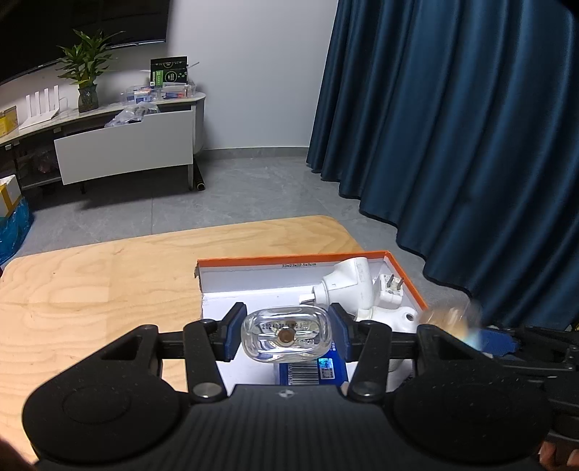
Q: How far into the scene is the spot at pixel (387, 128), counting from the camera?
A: 1035 millimetres
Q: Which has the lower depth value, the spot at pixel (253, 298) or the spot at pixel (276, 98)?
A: the spot at pixel (253, 298)
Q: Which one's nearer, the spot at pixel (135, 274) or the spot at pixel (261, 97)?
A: the spot at pixel (135, 274)
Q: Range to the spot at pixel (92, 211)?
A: 1008 millimetres
